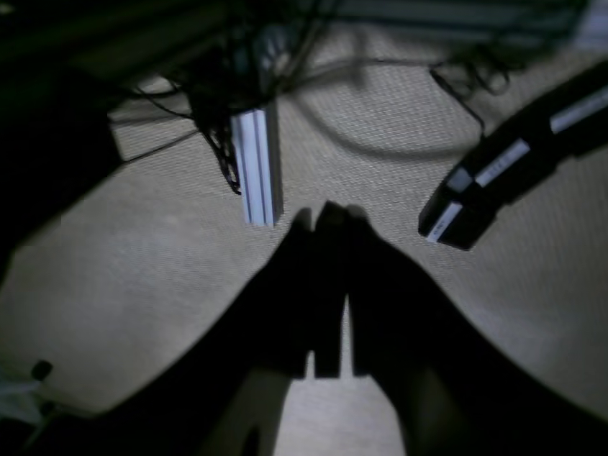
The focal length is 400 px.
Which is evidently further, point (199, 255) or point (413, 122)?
point (199, 255)

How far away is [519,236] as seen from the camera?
2.089 ft

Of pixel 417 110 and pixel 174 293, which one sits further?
pixel 174 293

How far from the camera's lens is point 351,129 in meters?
0.608

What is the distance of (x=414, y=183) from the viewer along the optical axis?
64.5cm

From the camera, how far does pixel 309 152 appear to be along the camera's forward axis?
0.651 metres

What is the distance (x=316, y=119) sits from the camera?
610mm

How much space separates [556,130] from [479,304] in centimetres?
36.6

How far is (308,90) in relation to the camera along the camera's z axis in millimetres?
583

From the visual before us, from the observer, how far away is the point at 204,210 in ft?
2.685

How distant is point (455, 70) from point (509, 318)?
19.87 inches

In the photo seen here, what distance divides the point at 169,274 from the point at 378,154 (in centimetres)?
60.3

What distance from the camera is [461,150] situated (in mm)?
589

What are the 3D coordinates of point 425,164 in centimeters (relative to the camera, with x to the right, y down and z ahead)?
(19.6, -10.2, 61.9)

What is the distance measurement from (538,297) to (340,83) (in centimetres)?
53.3

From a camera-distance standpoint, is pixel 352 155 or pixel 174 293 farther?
pixel 174 293

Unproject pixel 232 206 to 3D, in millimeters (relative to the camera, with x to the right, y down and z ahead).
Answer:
(-140, -44, 797)

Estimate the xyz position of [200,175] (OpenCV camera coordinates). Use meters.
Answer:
(-0.193, -0.100, 0.763)

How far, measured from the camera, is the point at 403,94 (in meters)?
0.557

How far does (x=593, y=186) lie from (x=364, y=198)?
13.93 inches

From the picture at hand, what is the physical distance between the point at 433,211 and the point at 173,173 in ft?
1.596
